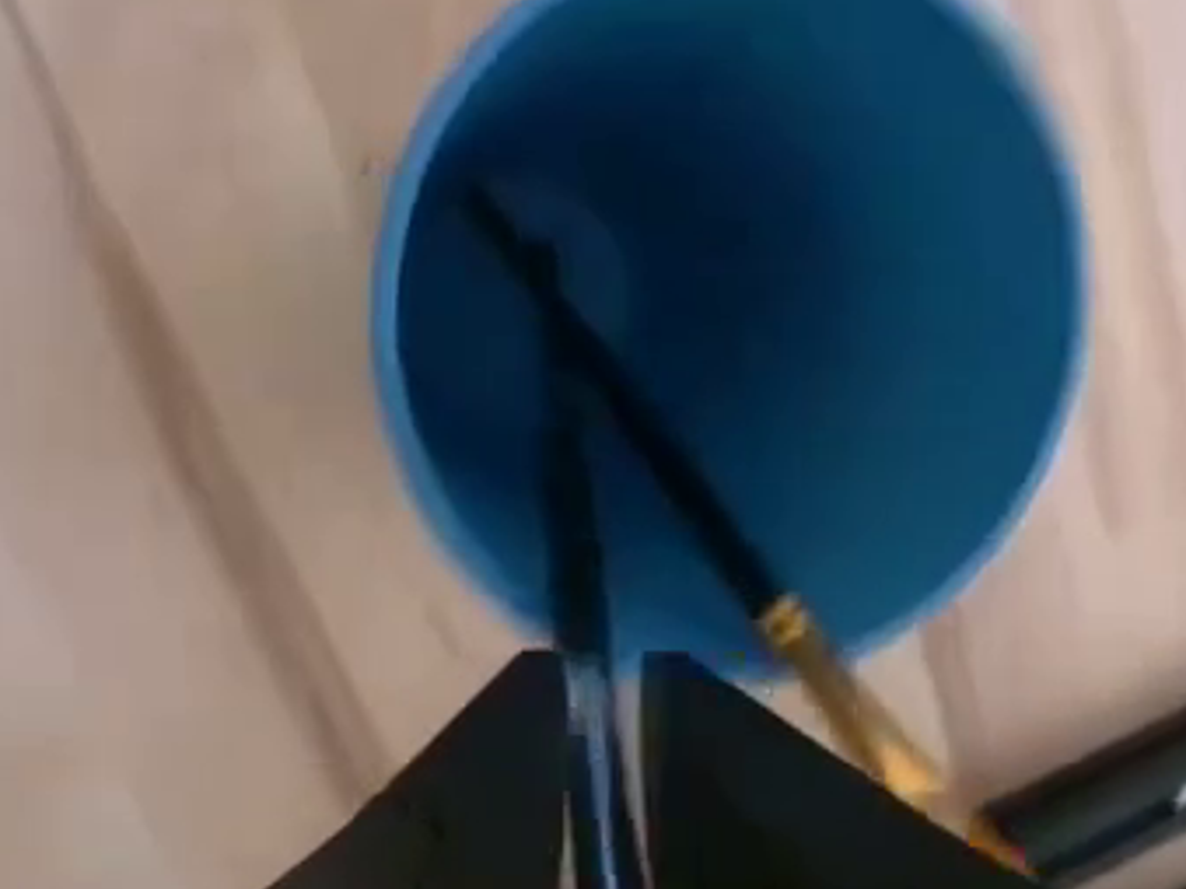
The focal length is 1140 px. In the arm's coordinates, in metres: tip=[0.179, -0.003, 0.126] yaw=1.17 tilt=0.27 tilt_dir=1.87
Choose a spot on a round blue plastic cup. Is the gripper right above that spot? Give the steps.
Round blue plastic cup: at (907, 218)
Spot straight below the gripper: (428, 471)
Gap right in the picture ≈ 0.055 m
Gap up in the picture ≈ 0.048 m
Picture right, in the arm's axes = (cos(yaw), sin(yaw)) = (cos(1.17), sin(1.17)) = (0.390, 0.921)
Picture up, in the arm's axes = (-sin(yaw), cos(yaw)) = (-0.921, 0.390)
Move = gap right × picture right + gap up × picture up = 0.055 × (0.390, 0.921) + 0.048 × (-0.921, 0.390) = (-0.023, 0.069) m
New position = tip + move = (0.179, -0.003) + (-0.023, 0.069) = (0.156, 0.066) m
Distance to move = √((-0.023)² + 0.069²) = 0.073 m
Lined up (within 0.02 m)? 0.073 ≥ 0.02, so no
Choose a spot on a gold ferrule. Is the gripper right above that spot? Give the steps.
Gold ferrule: at (806, 645)
Spot straight below the gripper: (428, 471)
Gap right in the picture ≈ 0.028 m
Gap up in the picture ≈ -0.002 m
Picture right, in the arm's axes = (cos(yaw), sin(yaw)) = (cos(1.17), sin(1.17)) = (0.390, 0.921)
Picture up, in the arm's axes = (-sin(yaw), cos(yaw)) = (-0.921, 0.390)
Move = gap right × picture right + gap up × picture up = 0.028 × (0.390, 0.921) + (-0.002) × (-0.921, 0.390) = (0.013, 0.025) m
New position = tip + move = (0.179, -0.003) + (0.013, 0.025) = (0.192, 0.022) m
Distance to move = √(0.013² + 0.025²) = 0.028 m
Lined up (within 0.02 m)? 0.028 ≥ 0.02, so no
